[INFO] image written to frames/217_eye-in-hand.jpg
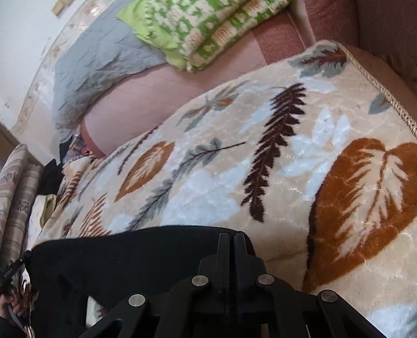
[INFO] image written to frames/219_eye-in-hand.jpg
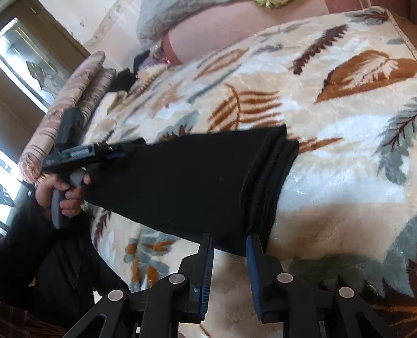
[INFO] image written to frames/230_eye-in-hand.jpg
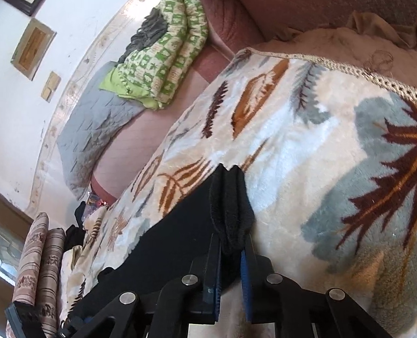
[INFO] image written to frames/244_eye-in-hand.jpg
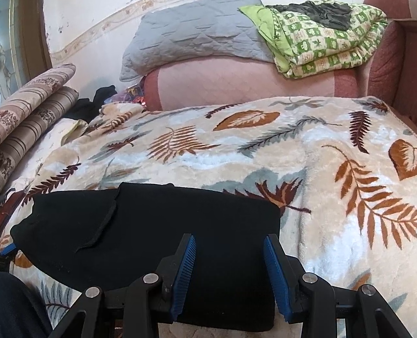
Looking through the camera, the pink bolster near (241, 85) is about 62.7 cm away.
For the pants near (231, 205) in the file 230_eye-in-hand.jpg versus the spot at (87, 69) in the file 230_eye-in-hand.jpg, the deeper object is the spot at (87, 69) in the file 230_eye-in-hand.jpg.
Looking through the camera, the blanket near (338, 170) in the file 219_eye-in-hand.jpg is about 13.1 cm away.
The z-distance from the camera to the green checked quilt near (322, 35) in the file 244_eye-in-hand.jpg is 42.2 cm.
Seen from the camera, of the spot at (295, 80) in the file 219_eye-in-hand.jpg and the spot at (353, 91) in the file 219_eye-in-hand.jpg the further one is the spot at (295, 80) in the file 219_eye-in-hand.jpg.
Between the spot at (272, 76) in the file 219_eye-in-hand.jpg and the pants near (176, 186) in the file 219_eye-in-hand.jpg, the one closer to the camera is the pants near (176, 186) in the file 219_eye-in-hand.jpg.
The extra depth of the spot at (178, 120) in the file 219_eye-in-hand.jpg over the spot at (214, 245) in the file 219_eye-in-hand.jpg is 21.7 cm.
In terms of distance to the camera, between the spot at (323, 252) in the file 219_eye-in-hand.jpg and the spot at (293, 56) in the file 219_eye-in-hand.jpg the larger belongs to the spot at (293, 56) in the file 219_eye-in-hand.jpg.
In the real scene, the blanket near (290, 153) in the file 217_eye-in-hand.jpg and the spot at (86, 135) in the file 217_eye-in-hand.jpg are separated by 73.2 cm, point to point.
